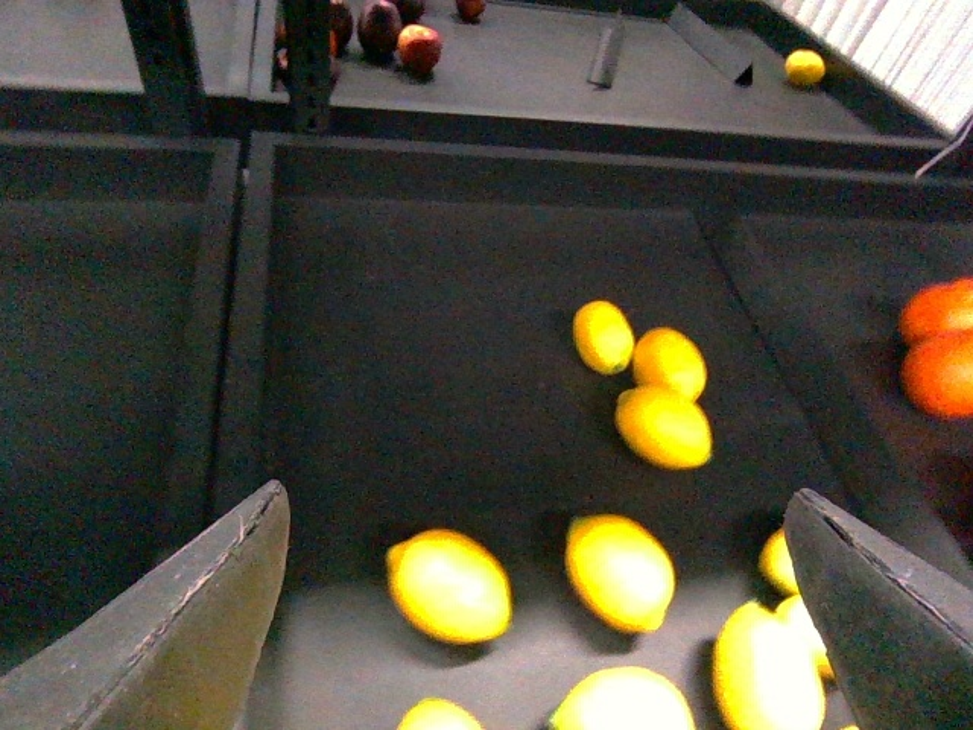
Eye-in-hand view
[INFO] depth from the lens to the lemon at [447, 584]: 0.391 m
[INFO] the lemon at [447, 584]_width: 0.080 m
